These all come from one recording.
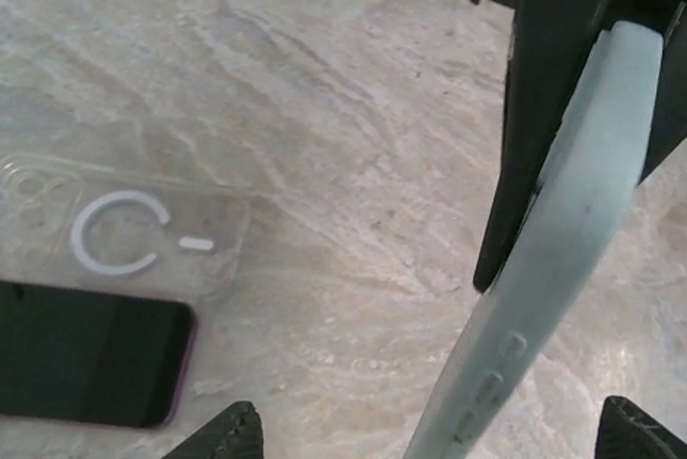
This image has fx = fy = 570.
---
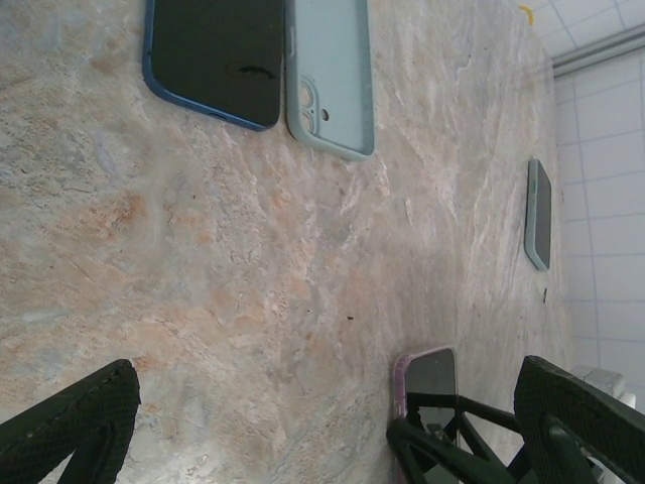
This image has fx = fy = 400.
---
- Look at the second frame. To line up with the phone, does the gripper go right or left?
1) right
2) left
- 2
